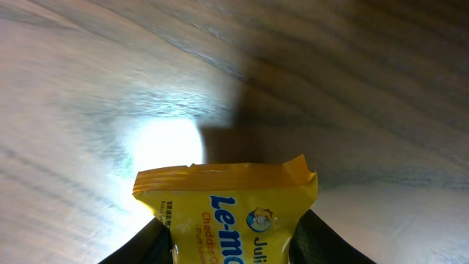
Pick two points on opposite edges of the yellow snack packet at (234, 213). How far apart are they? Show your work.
Actual size ≈ 4.7 cm
Edges: (160, 220), (308, 208)
Size in the image = √((308 − 160)² + (220 − 208)²) = 148 px
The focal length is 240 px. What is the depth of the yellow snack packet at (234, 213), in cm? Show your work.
Depth = focal length × actual size ÷ size in the image = 240 × 4.7 ÷ 148 = 7.6 cm
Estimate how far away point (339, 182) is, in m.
0.105
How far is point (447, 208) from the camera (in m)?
0.104
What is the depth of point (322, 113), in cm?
9.7
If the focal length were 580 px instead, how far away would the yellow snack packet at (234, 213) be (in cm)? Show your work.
Depth = focal length × actual size ÷ size in the image = 580 × 4.7 ÷ 148 = 18.4 cm
